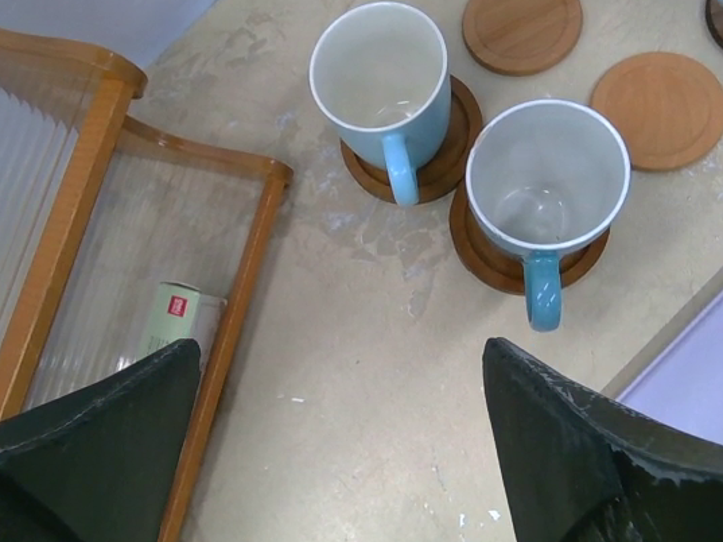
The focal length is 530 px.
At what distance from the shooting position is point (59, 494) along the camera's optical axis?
81mm

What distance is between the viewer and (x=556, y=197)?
358 millimetres

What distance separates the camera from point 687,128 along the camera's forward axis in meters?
0.356

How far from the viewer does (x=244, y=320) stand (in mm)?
412

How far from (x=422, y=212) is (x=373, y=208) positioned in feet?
0.124

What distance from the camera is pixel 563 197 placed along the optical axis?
0.353 m

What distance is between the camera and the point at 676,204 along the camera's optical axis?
0.355 metres

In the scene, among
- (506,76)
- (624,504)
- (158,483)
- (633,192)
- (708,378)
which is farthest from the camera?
(506,76)

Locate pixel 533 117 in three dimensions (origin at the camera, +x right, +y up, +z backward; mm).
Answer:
(95, 84, -286)

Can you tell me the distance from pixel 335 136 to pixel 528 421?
1.146ft

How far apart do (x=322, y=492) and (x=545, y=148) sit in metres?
0.278

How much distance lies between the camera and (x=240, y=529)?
385 millimetres

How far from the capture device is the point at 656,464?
2.43 inches

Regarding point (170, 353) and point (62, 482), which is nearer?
point (62, 482)

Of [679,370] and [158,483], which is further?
[679,370]

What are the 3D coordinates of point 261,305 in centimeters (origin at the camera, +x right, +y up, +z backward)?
(-7.8, -2.7, -41.1)

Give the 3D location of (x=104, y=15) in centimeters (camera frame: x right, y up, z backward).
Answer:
(-21.6, 21.4, -43.5)

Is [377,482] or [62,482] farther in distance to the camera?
[377,482]

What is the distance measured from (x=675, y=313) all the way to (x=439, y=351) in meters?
0.159

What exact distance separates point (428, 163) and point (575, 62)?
136 mm

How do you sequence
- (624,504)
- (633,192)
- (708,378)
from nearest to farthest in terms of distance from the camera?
(624,504), (708,378), (633,192)

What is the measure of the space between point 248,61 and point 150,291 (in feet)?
0.705

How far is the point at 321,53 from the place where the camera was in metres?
0.313
